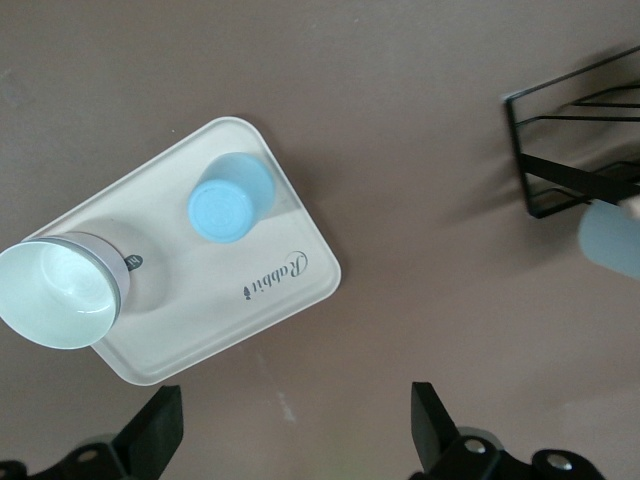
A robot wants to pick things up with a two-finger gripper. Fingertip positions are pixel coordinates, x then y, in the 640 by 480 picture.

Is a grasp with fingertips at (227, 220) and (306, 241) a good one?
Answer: No

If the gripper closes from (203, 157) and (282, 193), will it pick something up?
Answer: No

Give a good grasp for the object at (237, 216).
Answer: [[194, 169], [268, 225]]

